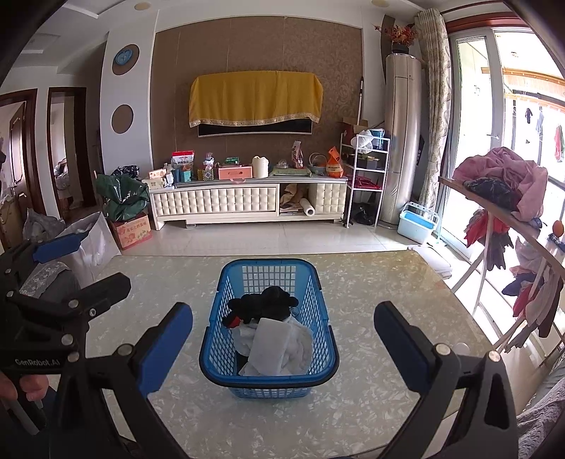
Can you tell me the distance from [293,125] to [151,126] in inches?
51.30

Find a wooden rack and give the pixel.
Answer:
[494,208]

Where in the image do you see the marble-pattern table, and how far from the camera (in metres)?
(371, 282), 0.540 metres

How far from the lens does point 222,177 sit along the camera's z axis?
1.525m

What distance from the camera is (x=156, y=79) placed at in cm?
128.0

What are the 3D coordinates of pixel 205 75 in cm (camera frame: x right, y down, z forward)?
(-65.9, -136.7, 131.6)

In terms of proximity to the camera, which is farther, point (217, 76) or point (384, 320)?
point (217, 76)

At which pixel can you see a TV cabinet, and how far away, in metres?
[218,202], 1.632 metres

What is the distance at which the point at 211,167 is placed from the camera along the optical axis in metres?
1.497

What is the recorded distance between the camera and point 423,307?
0.450m

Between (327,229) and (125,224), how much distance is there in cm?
161.4

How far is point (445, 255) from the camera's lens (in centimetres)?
139.8

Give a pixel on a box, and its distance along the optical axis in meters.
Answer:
(130, 230), 1.358 meters

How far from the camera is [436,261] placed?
0.698 metres

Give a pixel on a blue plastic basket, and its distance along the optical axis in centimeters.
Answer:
(226, 279), 33.4 centimeters

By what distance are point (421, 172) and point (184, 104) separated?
7.279 feet

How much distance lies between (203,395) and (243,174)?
4.891 feet

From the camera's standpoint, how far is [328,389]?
28.9cm

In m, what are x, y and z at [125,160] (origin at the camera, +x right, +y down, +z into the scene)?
(-1.535, -0.779, 1.565)

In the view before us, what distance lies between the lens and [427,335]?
0.373m

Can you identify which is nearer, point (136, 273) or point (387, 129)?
point (136, 273)
